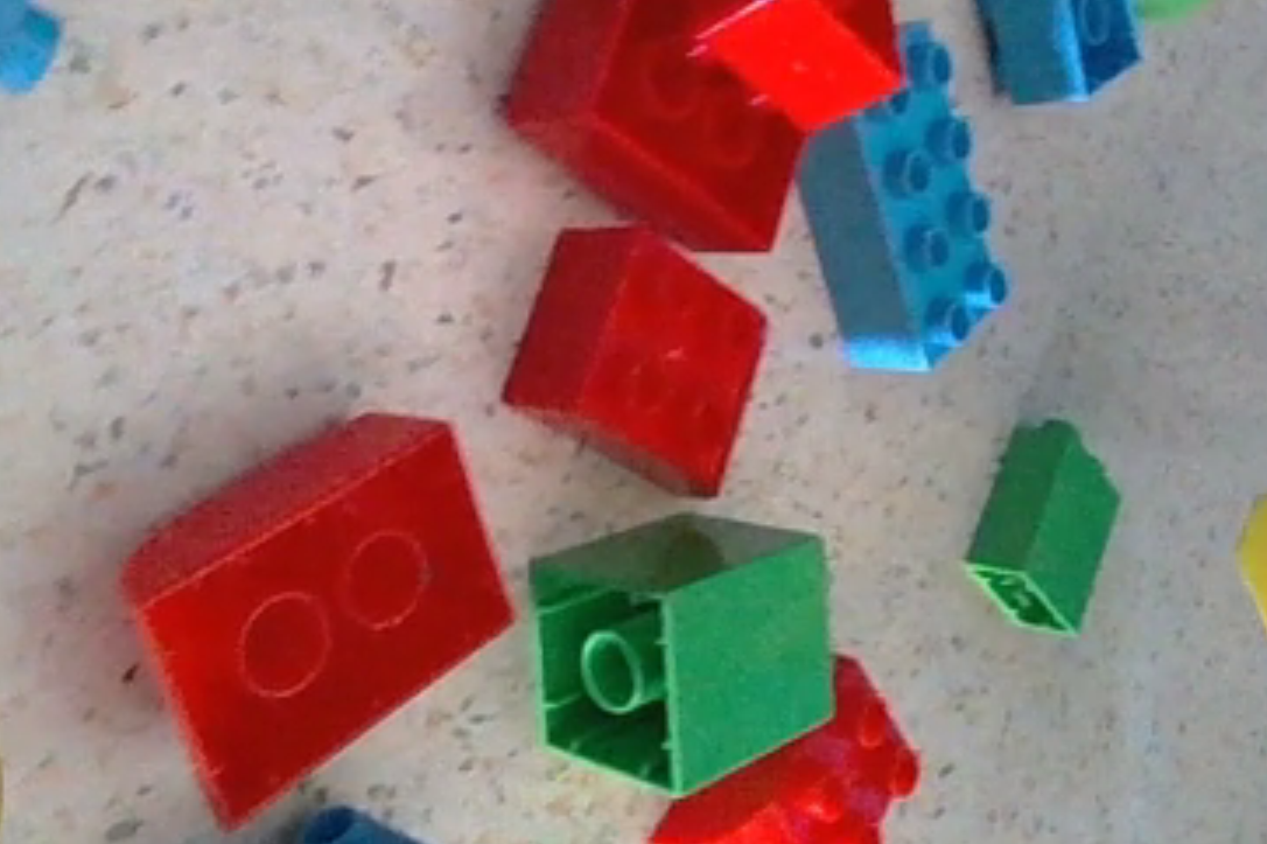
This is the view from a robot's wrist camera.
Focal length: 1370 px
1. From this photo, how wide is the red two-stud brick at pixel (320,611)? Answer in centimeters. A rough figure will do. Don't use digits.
five centimetres
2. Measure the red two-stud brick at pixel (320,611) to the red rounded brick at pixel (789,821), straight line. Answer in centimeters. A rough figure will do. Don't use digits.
eleven centimetres
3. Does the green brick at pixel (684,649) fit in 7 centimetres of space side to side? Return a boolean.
true
